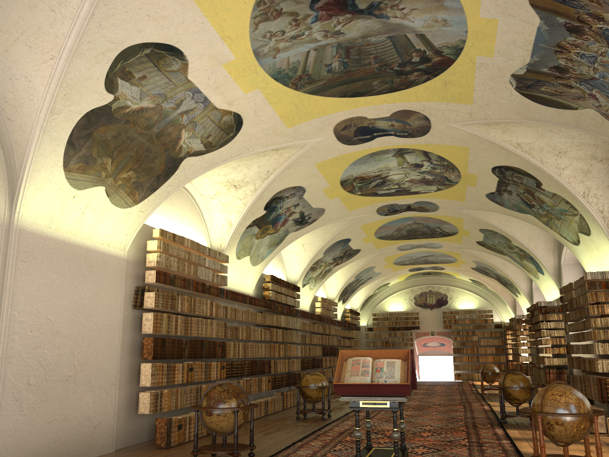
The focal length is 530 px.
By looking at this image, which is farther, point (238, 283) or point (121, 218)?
point (238, 283)

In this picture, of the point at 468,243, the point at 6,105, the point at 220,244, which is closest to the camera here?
the point at 6,105

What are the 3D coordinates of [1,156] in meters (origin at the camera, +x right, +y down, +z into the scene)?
(-4.98, -1.35, 8.67)

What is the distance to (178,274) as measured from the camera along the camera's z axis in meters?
13.3

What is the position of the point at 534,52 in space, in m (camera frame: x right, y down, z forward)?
(3.89, -3.16, 8.92)

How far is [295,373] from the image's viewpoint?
853 inches

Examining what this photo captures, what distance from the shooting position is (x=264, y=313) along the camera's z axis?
19.5 metres

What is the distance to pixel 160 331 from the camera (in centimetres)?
1184

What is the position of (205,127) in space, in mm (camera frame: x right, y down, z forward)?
(-2102, -2376, 11192)

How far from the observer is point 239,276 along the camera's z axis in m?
17.8

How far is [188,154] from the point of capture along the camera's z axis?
459 inches

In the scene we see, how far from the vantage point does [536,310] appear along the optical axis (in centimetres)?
2166

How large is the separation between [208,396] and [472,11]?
26.3 feet

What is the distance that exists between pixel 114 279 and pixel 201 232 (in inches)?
181

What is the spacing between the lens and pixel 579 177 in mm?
13138

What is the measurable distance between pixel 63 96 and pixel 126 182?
8.77 ft

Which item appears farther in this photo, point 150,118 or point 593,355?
point 593,355

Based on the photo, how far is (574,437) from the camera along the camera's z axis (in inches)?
318

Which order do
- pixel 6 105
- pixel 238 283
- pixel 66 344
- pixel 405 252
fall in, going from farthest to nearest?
pixel 405 252 > pixel 238 283 > pixel 66 344 > pixel 6 105

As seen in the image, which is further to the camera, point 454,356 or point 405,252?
point 454,356

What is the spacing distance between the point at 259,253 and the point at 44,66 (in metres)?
11.0

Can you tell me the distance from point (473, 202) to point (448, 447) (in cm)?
1016

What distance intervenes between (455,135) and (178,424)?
31.3ft
